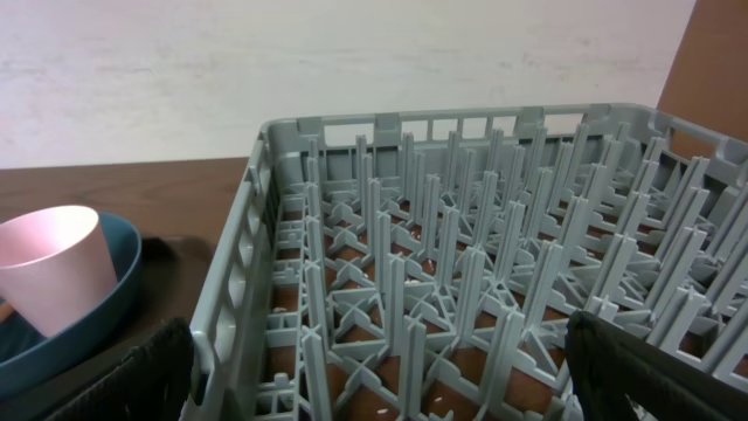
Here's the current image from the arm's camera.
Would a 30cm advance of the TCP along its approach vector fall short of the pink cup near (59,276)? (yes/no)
no
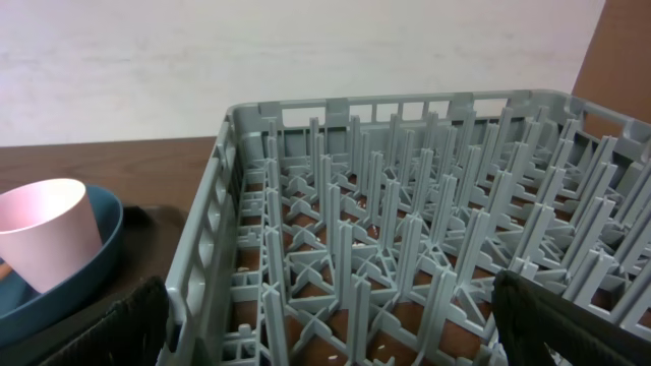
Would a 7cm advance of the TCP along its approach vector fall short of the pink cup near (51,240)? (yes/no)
yes
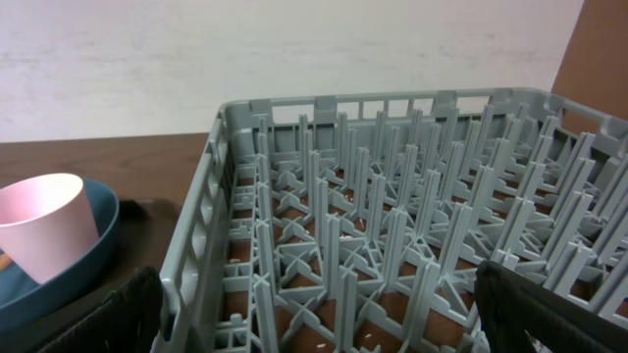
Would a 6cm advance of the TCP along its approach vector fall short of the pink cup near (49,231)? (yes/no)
yes
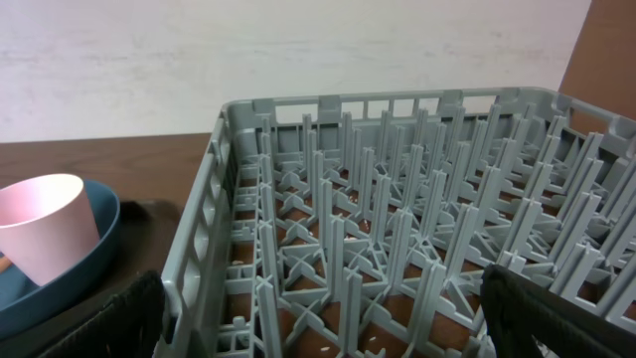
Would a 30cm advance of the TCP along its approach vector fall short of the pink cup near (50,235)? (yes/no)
no
